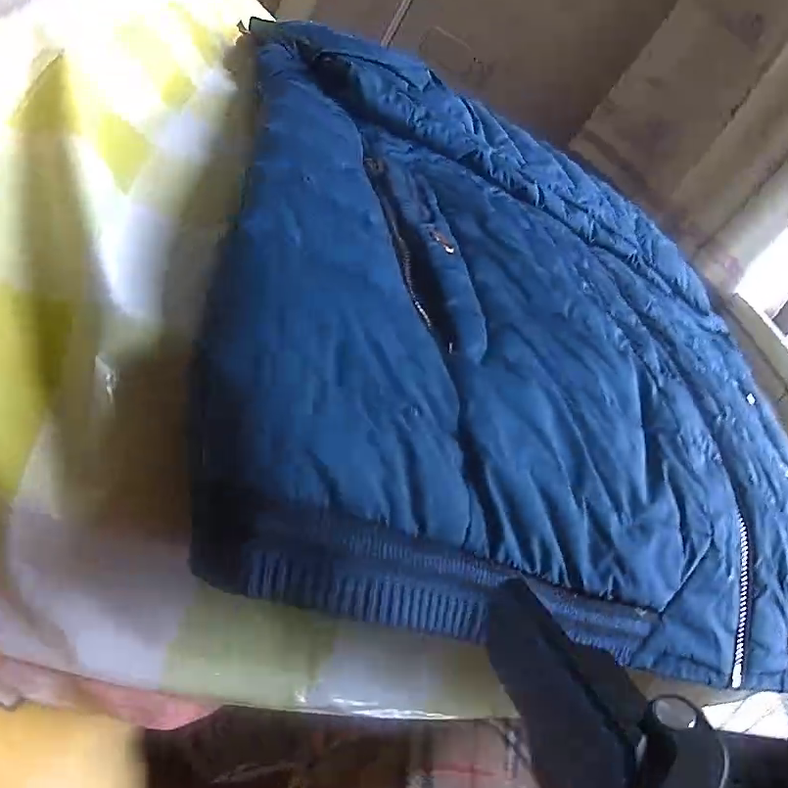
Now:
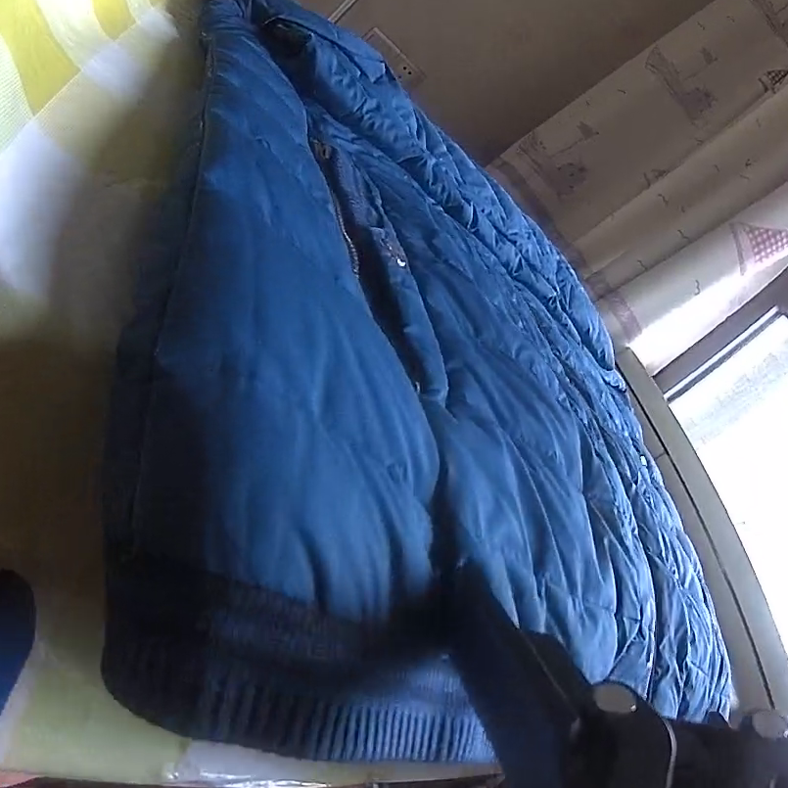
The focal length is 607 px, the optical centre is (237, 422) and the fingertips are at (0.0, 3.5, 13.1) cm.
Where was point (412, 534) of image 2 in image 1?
[426, 458]
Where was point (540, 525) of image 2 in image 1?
[577, 450]
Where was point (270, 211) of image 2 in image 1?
[300, 236]
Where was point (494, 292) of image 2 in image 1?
[554, 259]
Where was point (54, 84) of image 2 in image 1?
[136, 162]
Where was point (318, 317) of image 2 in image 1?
[333, 310]
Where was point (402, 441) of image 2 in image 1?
[414, 391]
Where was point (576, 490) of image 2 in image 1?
[627, 422]
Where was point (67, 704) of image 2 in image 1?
[212, 624]
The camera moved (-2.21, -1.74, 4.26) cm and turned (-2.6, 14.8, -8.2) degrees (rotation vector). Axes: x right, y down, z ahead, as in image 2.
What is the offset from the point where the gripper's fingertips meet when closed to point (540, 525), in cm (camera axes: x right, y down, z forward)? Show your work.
Match in image 1: (577, 450)
Lens distortion: too large to triangulate
Depth by eye ≈ 15.4 cm
Right of the camera ≈ 8.5 cm
Down from the camera ≈ 2.9 cm
Offset = (right, down, depth) - fingertips = (8.5, 2.9, 15.4) - (0.0, 3.5, 13.1) = (8.5, -0.6, 2.3) cm
Would the fingertips close on that exact spot? no
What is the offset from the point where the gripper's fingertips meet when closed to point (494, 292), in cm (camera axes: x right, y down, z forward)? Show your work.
Match in image 1: (554, 259)
Lens distortion: too large to triangulate
Depth by eye ≈ 27.9 cm
Right of the camera ≈ 12.9 cm
Down from the camera ≈ -6.5 cm
Offset = (right, down, depth) - fingertips = (12.9, -6.5, 27.9) - (0.0, 3.5, 13.1) = (12.9, -10.0, 14.8) cm
Would the fingertips close on that exact spot? no
